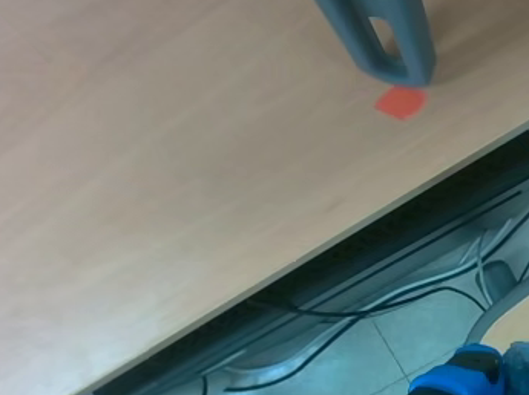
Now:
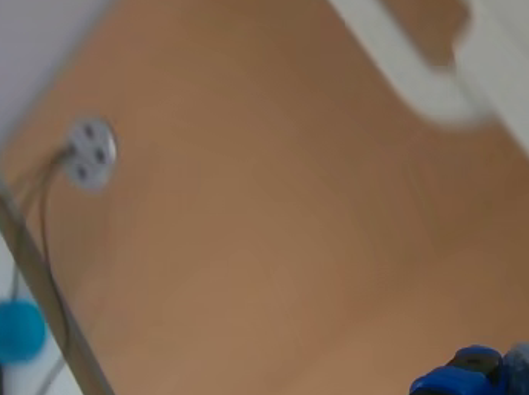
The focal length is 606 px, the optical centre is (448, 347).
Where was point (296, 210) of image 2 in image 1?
out of view
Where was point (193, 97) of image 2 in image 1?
out of view
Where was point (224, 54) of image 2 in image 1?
out of view
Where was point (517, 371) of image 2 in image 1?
on the gripper
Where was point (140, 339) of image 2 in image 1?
out of view
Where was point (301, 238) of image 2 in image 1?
out of view
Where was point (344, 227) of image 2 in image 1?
out of view
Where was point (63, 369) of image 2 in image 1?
out of view
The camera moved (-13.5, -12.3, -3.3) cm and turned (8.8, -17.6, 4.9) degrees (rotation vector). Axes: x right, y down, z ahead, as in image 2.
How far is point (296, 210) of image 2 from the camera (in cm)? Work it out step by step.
Match in image 1: out of view, so can't triangulate
Depth ≈ 52.7 cm
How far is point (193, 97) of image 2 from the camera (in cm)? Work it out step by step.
Match in image 1: out of view, so can't triangulate
Depth ≈ 56.2 cm
